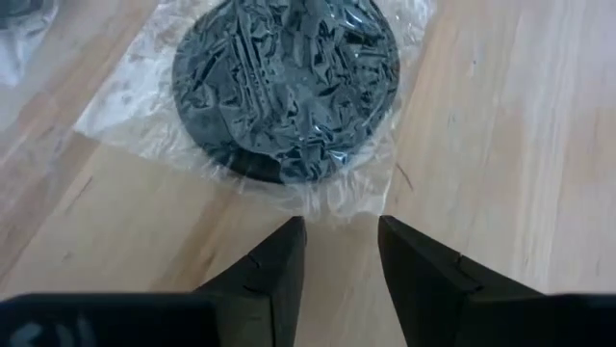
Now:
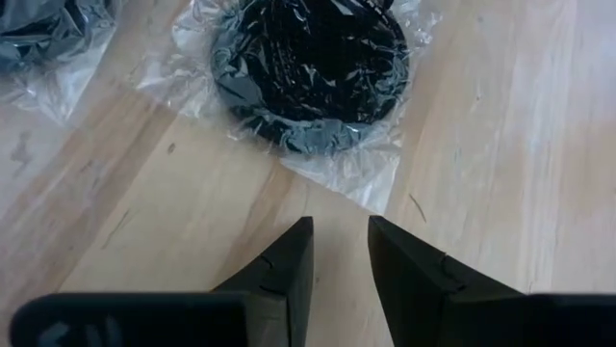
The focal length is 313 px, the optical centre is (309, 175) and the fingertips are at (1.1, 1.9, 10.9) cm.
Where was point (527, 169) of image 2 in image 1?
[528, 137]
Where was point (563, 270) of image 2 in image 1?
[563, 243]
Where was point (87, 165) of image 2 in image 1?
[48, 130]
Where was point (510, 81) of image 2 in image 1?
[512, 42]
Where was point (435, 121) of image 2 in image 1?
[427, 86]
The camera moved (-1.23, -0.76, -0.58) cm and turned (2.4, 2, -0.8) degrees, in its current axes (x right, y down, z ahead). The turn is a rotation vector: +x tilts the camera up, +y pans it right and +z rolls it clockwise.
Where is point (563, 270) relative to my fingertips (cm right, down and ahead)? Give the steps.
Match in image 1: (563, 243)
Lens distortion: small
Without the rotation = (563, 243) rotated by (-2.4, -2, 0.8) degrees = (547, 258)
Shift in x = 547 − 563 = -16 px
Pixels from centre = 547 − 309 = 238 px
Depth = (focal length × move right − pixels from centre × move ahead) / shift = (313 × (-1.23) − 238 × (-0.58)) / (-16) = (-384.99 − (-138.04)) / (-16) = -246.95 / (-16) = 15.4 cm
Right of the camera ≈ 12.7 cm
Down from the camera ≈ 4.7 cm
Offset = (right, down, depth) − fingertips = (12.7, 4.7, 15.4) − (1.1, 1.9, 10.9) = (11.6, 2.8, 4.5) cm
Between the fingers? no
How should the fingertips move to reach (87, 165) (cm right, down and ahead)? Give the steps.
Match in image 1: (48, 130)
Lens distortion: small
Without the rotation = (48, 130) rotated by (-2.4, -2, 0.8) degrees = (31, 138)
Shift in x = 31 − 87 = -56 px
Pixels from centre = 31 − 309 = -278 px
Depth = (focal length × move right − pixels from centre × move ahead) / shift = (313 × (-1.23) − (-278) × (-0.58)) / (-56) = (-384.99 − 161.24) / (-56) = -546.23 / (-56) = 9.8 cm
Right of the camera = (x − centre x) × depth / focal length = (87 − 309) × 9.8 / 313 = -7.0 cm
Down from the camera = (y − centre y) × depth / focal length = (165 − 175) × 9.8 / 313 = -0.3 cm
Offset = (right, down, depth) − fingertips = (-7.0, -0.3, 9.8) − (1.1, 1.9, 10.9) = (-8.1, -2.2, -1.1) cm
Between the fingers? no
